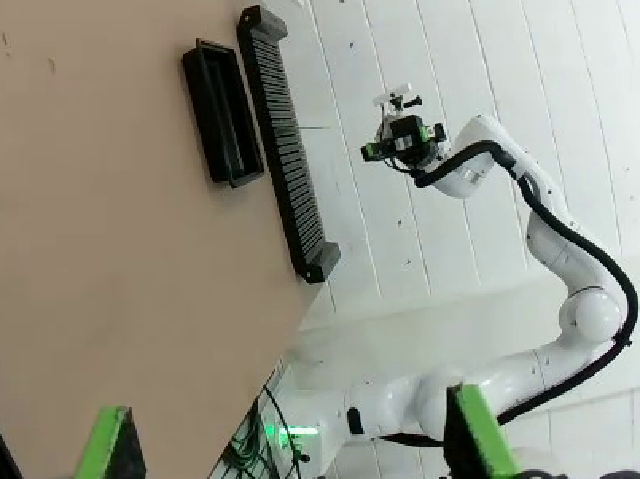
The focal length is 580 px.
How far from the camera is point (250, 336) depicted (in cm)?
71.6

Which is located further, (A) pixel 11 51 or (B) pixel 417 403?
(B) pixel 417 403

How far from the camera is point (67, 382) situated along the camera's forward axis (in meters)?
0.37

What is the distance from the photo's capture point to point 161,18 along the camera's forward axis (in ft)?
2.04

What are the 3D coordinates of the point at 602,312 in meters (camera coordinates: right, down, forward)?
(0.523, 0.137, 0.975)

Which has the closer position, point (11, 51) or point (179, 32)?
point (11, 51)

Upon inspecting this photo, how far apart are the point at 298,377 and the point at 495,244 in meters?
0.92

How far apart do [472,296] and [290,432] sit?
119.1 centimetres

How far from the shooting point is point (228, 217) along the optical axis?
28.40 inches

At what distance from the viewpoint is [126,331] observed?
0.46 meters

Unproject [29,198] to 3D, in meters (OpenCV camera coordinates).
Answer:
(-0.201, -0.028, 0.364)

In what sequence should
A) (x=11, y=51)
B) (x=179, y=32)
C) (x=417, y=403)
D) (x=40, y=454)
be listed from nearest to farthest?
(x=40, y=454)
(x=11, y=51)
(x=179, y=32)
(x=417, y=403)

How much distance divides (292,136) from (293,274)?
25.9 cm

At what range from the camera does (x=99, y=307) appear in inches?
16.69

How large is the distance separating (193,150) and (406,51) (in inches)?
61.77

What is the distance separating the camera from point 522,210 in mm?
2018

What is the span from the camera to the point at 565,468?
2228mm

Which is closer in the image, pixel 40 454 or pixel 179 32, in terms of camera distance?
pixel 40 454

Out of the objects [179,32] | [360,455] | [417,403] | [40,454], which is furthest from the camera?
[360,455]

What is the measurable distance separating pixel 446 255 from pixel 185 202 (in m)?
1.63

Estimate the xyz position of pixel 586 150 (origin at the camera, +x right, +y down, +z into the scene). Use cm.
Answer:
(99.6, -32.9, 198.0)

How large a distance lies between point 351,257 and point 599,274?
48.96 inches

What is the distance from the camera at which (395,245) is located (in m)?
2.14
